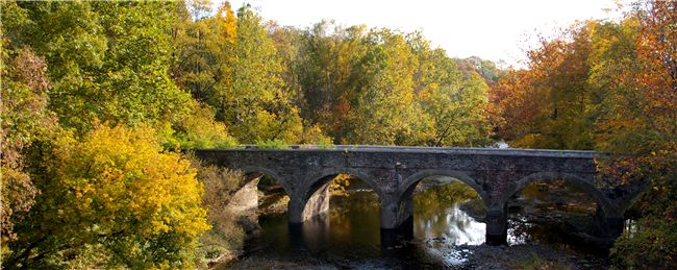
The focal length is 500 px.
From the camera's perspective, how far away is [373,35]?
42.6 metres

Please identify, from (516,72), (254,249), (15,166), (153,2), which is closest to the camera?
(15,166)

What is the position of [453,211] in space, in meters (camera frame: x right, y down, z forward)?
(7.88, 5.21, 34.31)

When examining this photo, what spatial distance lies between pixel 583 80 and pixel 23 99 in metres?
30.5

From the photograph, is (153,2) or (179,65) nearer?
(153,2)

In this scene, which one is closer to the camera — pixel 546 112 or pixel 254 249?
pixel 254 249

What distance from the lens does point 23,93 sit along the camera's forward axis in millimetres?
13039

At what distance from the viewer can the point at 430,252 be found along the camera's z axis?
83.0 ft

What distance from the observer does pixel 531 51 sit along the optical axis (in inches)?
1497

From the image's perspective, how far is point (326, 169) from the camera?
96.5 feet

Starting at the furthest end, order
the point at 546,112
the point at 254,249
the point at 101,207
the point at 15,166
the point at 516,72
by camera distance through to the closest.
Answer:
the point at 516,72
the point at 546,112
the point at 254,249
the point at 101,207
the point at 15,166

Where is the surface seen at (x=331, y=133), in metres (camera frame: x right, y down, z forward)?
(-0.58, -0.09, 42.66)

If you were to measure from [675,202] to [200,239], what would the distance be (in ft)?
63.9

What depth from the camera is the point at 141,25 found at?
67.7 ft

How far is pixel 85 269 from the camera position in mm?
16734

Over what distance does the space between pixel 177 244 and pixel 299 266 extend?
7368 mm

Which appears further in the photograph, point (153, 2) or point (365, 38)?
point (365, 38)

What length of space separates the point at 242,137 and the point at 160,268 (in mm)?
20183

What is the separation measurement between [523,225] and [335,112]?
1980 cm

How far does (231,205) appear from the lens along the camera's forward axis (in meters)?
31.6

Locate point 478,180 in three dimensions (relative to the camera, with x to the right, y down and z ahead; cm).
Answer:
(742, 243, 2655)

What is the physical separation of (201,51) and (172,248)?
20.7 metres

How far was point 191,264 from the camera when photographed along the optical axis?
18.0 m
